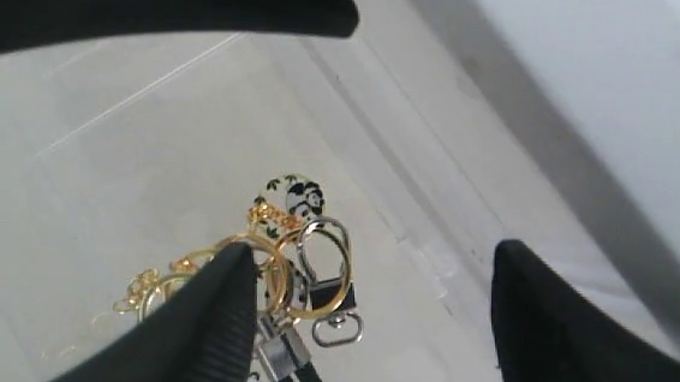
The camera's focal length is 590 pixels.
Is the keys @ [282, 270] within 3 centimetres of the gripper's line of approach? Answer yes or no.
no

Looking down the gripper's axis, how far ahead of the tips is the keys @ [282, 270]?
2.8 inches

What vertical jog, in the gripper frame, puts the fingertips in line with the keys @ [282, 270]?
down by 1.8 inches

